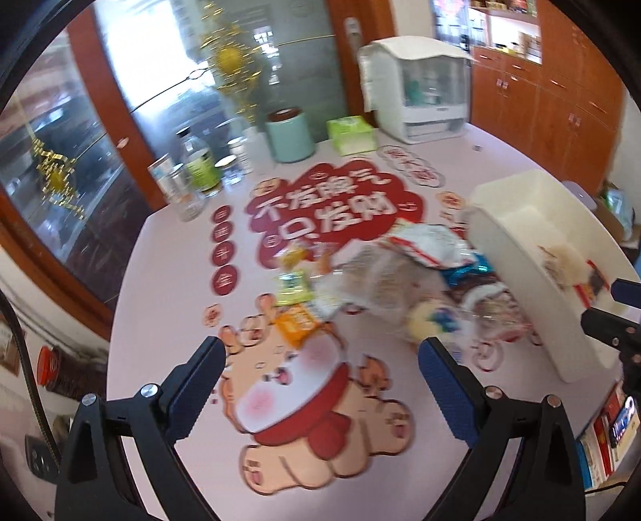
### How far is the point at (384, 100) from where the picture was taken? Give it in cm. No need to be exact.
51 cm

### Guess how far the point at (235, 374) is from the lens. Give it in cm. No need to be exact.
29 cm

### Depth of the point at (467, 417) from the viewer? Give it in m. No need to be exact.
0.06 m

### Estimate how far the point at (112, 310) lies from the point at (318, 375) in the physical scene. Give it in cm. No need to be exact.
130 cm

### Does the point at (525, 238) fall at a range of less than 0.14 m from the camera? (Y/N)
N

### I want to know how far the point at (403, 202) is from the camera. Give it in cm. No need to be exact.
43 cm

